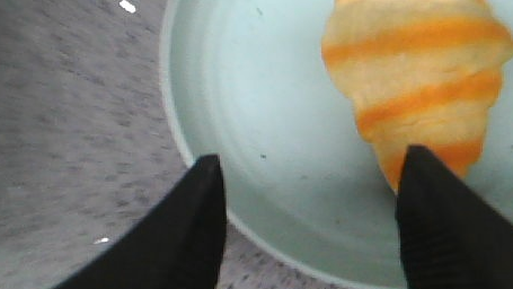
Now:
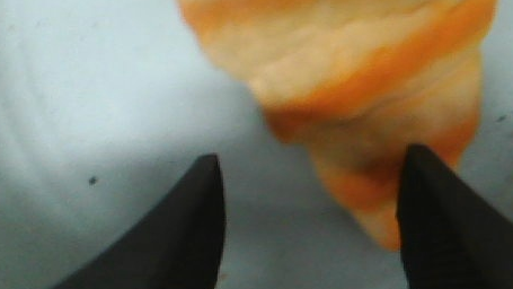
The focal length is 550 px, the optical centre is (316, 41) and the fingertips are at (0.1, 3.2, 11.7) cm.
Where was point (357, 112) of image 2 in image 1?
[410, 118]
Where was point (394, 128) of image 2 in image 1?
[429, 134]
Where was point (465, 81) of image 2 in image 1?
[477, 119]
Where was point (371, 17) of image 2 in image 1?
[425, 68]
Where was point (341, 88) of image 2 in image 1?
[403, 102]
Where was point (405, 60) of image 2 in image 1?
[441, 95]
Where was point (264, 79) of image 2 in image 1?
[362, 91]
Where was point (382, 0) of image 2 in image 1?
[432, 61]
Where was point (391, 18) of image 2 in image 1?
[436, 71]
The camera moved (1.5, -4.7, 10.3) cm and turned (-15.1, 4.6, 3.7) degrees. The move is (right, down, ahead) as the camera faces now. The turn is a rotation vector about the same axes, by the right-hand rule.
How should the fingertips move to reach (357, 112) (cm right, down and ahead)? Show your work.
In image 1: (410, 118)
Lens distortion: small
Without the rotation = (410, 118) rotated by (15.1, -4.6, -3.7) degrees = (365, -33)
Parallax in y = -33 − 112 = -145 px
Pixels from centre = -33 − 41 = -74 px
Depth = (focal length × move down − pixels from centre × move ahead) / parallax = (550 × (-4.7) − (-74) × 10.3) / (-145) = (-2585 − (-762.2)) / (-145) = -1822.8 / (-145) = 12.6 cm
Right of the camera = (x − centre x) × depth / focal length = (357 − 316) × 12.6 / 550 = 0.9 cm
Down from the camera = (y − centre y) × depth / focal length = (112 − 41) × 12.6 / 550 = 1.6 cm
From the fingertips = (right, down, depth) − fingertips = (0.9, 1.6, 12.6) − (0.1, 3.2, 11.7) = (0.8, -1.6, 0.9) cm
Is that point where the fingertips would close? maybe
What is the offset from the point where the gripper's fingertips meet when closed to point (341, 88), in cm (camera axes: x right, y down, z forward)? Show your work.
In image 1: (403, 102)
Lens distortion: small
Without the rotation = (403, 102) rotated by (15.1, -4.6, -3.7) degrees = (357, -48)
Parallax in y = -48 − 88 = -136 px
Pixels from centre = -48 − 41 = -89 px
Depth = (focal length × move down − pixels from centre × move ahead) / parallax = (550 × (-4.7) − (-89) × 10.3) / (-136) = (-2585 − (-916.7)) / (-136) = -1668.3 / (-136) = 12.3 cm
Right of the camera = (x − centre x) × depth / focal length = (341 − 316) × 12.3 / 550 = 0.6 cm
Down from the camera = (y − centre y) × depth / focal length = (88 − 41) × 12.3 / 550 = 1.1 cm
From the fingertips = (right, down, depth) − fingertips = (0.6, 1.1, 12.3) − (0.1, 3.2, 11.7) = (0.5, -2.1, 0.6) cm
Is that point where the fingertips would close? no
